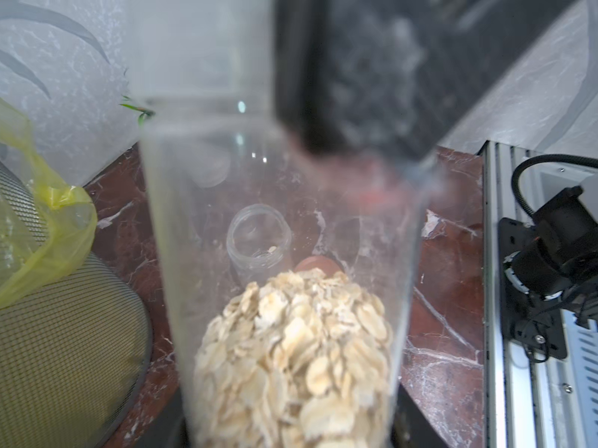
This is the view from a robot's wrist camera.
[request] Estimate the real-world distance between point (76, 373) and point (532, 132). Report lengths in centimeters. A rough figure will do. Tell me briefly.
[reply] The real-world distance between point (76, 373) and point (532, 132) is approximately 80 cm.
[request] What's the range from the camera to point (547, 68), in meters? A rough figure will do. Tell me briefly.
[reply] The depth of point (547, 68) is 0.44 m.
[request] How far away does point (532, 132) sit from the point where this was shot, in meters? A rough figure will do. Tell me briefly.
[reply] The distance between the lens and point (532, 132) is 0.53 m.
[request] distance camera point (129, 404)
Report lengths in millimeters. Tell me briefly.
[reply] The distance between the lens and point (129, 404) is 283 mm.
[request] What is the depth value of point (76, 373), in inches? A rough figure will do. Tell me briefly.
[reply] From where the picture was taken, point (76, 373) is about 8 in away.
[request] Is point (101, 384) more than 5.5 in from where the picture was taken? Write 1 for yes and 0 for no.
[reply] 1
